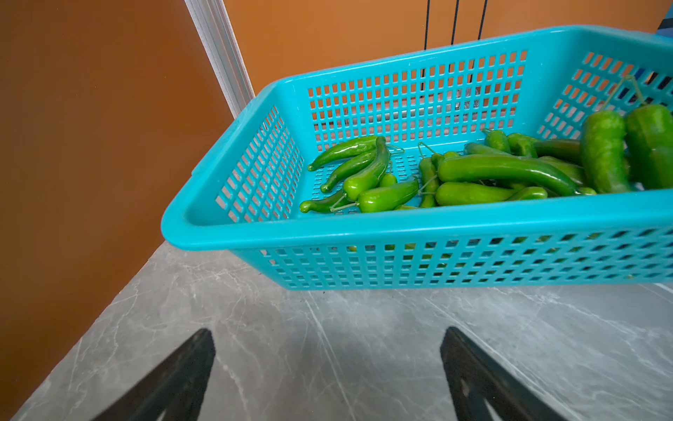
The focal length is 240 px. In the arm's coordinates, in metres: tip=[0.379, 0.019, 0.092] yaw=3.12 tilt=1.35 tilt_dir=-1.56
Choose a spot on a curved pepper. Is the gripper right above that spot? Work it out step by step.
Curved pepper: at (365, 180)
Spot straight below the gripper: (348, 398)
Error right in the picture ≈ 0.030 m
Error up in the picture ≈ 0.142 m
Picture right, in the arm's axes = (cos(yaw), sin(yaw)) = (cos(3.12), sin(3.12)) = (-1.000, 0.022)
Picture up, in the arm's axes = (-sin(yaw), cos(yaw)) = (-0.022, -1.000)
Move = error right · picture right + error up · picture up = 0.030 · (-1.000, 0.022) + 0.142 · (-0.022, -1.000) = (-0.033, -0.141) m
New position = tip + move = (0.379, 0.019) + (-0.033, -0.141) = (0.346, -0.122) m
Distance to move = √((-0.033)² + (-0.141)²) = 0.145 m
Lined up (within 0.02 m)? 0.145 ≥ 0.02, so no
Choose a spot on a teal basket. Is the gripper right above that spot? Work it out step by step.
Teal basket: at (529, 82)
Spot straight below the gripper: (348, 398)
Error right in the picture ≈ 0.230 m
Error up in the picture ≈ 0.248 m
Picture right, in the arm's axes = (cos(yaw), sin(yaw)) = (cos(3.12), sin(3.12)) = (-1.000, 0.022)
Picture up, in the arm's axes = (-sin(yaw), cos(yaw)) = (-0.022, -1.000)
Move = error right · picture right + error up · picture up = 0.230 · (-1.000, 0.022) + 0.248 · (-0.022, -1.000) = (-0.235, -0.243) m
New position = tip + move = (0.379, 0.019) + (-0.235, -0.243) = (0.144, -0.224) m
Distance to move = √((-0.235)² + (-0.243)²) = 0.338 m
Lined up (within 0.02 m)? 0.338 ≥ 0.02, so no
